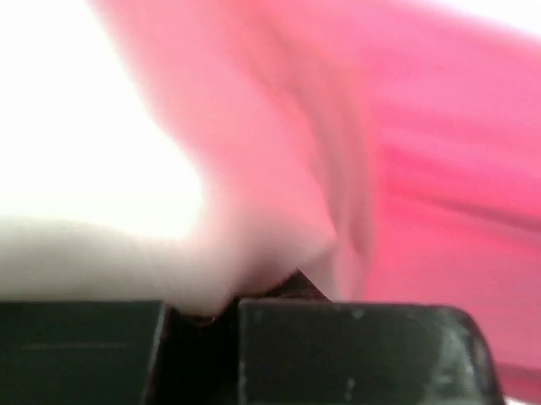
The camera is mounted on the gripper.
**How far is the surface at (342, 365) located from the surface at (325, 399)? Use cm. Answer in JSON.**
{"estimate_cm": 0.3}

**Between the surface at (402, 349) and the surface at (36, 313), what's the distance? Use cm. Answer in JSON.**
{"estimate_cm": 3.2}

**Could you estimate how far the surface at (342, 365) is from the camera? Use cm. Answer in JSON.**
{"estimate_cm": 3.1}

